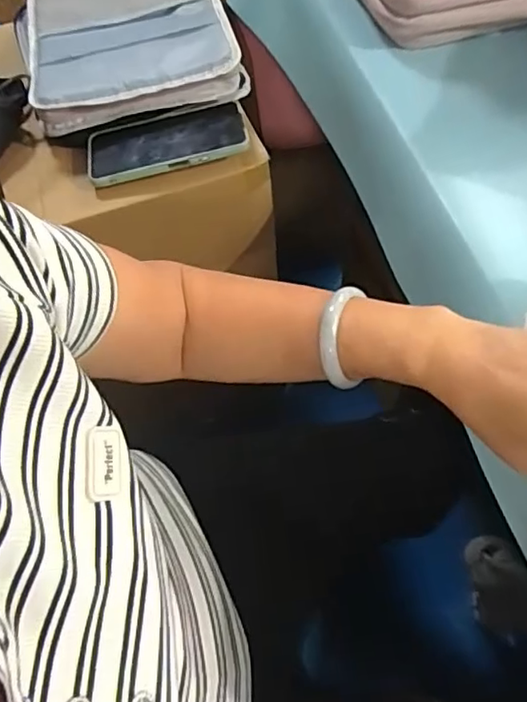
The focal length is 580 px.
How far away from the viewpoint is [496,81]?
0.549 m

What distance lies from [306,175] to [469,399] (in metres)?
0.715

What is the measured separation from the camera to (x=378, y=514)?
25.06 inches

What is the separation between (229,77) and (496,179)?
279 mm

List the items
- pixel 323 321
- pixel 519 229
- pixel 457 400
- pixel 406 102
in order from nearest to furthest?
pixel 457 400 < pixel 323 321 < pixel 519 229 < pixel 406 102

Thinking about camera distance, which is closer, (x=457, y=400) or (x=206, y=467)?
(x=457, y=400)

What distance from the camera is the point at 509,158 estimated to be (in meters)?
0.500

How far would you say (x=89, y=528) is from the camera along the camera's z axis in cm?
26.6

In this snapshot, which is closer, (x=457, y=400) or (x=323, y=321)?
(x=457, y=400)

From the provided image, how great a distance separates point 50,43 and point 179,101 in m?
0.169

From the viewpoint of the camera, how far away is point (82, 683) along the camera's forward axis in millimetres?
258

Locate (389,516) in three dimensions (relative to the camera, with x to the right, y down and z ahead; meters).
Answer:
(0.131, 0.168, 0.639)

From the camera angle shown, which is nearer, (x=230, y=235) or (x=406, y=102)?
(x=406, y=102)

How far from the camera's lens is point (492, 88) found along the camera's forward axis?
54.2 cm

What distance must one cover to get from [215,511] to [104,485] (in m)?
0.308

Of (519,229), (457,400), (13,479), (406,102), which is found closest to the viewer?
(13,479)

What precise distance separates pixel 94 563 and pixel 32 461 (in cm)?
5.4

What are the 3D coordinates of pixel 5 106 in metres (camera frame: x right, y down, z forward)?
(-0.263, -0.248, 0.555)

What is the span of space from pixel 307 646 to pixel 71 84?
564mm

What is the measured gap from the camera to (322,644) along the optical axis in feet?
1.813

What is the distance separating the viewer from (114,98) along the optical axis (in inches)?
21.36

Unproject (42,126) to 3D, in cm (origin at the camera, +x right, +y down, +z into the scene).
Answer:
(-22.7, -23.0, 56.2)

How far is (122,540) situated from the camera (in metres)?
0.276
